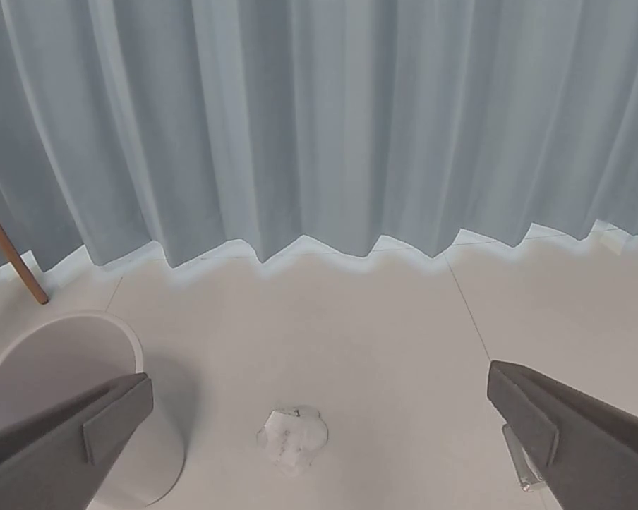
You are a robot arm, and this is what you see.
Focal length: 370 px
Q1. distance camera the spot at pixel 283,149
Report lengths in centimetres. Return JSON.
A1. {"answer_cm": 68.1}

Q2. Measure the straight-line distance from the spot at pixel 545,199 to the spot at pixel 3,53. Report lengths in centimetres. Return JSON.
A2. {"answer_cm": 120.8}

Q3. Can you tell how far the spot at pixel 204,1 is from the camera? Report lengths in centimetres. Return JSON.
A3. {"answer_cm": 51.2}

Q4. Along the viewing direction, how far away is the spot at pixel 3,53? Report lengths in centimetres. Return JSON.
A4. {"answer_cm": 52.0}

